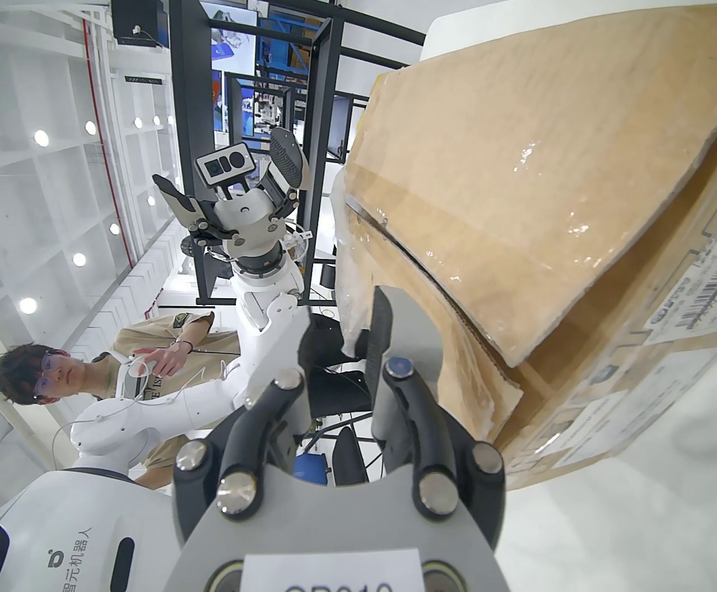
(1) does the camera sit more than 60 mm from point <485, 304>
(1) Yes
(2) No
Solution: 1
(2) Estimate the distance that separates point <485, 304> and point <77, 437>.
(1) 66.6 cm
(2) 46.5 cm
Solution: 1
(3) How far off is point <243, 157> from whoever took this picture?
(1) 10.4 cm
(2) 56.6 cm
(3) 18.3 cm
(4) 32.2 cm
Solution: 4
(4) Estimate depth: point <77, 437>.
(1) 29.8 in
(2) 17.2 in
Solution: 2
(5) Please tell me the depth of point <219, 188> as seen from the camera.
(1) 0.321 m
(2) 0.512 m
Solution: 1
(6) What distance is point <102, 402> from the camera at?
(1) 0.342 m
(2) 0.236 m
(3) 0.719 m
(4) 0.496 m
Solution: 4
